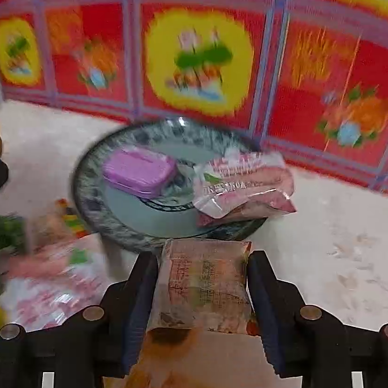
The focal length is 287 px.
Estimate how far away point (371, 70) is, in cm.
20.8
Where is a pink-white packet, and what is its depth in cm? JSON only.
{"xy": [245, 185], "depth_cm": 19.0}
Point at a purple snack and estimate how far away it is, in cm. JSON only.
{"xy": [141, 171], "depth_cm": 23.2}
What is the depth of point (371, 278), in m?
0.184
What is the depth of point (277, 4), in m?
0.204
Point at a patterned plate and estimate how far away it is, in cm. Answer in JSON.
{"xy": [92, 198], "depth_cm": 21.9}
